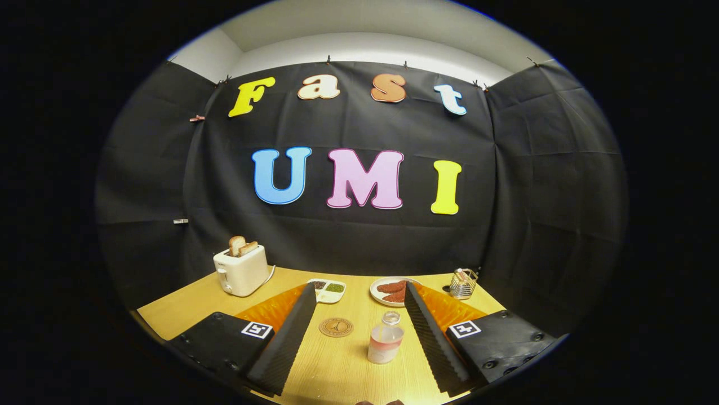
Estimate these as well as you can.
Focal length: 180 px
Pick the farther one: the white toaster located at x=240, y=269 or the round brown coaster located at x=336, y=326. Tell me briefly. Farther: the white toaster
Give the depth of the white divided dish located at x=327, y=291 relative to the camera. Measure in cm. Tell me briefly. Roughly 59 cm.
Which object, point x=277, y=313 or point x=335, y=172, has more distance to the camera? Tell me briefly. point x=335, y=172
Measure the round brown coaster located at x=336, y=326 to the white divided dish located at x=327, y=291, straight line. Measure in cm. Tell me briefly. It's about 21 cm.
Depth-wise, which is further back, point x=476, y=321 or point x=371, y=124? Tell me briefly. Probably point x=371, y=124.
What depth would a depth sensor at the camera report for point x=220, y=280? Measure in cm. Tell me briefly. 45 cm or so.
What's the spatial distance between point x=220, y=280 and the white toaster located at x=240, y=269? Measure in cm. Tell me briefly. Looks like 12 cm.
How far into the scene is point x=301, y=84, counting from the camera? Measure in cm. Tell me briefly. Approximately 85 cm.
